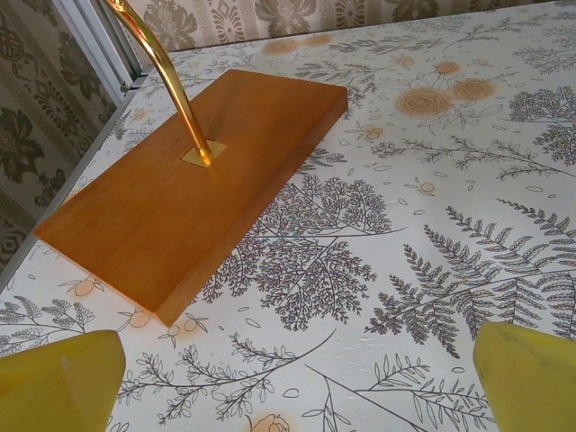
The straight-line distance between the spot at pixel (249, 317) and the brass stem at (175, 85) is 141 millimetres.
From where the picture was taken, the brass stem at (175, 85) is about 208 millimetres away.
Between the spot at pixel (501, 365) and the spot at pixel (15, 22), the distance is 450 millimetres.
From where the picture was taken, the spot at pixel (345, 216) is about 212 millimetres away.
